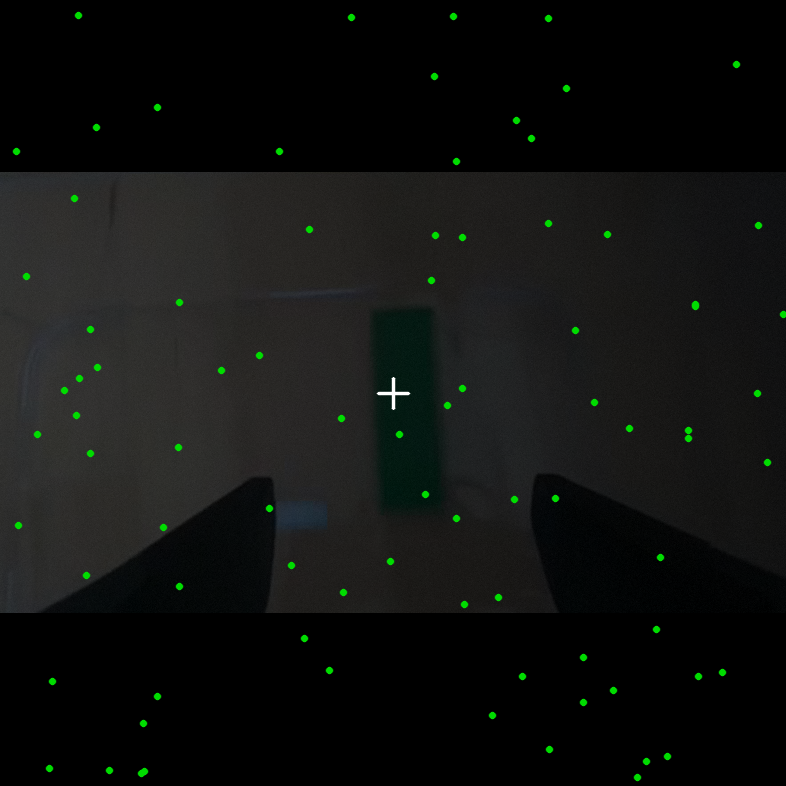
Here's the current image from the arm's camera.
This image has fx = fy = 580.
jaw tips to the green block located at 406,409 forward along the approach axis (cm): 12
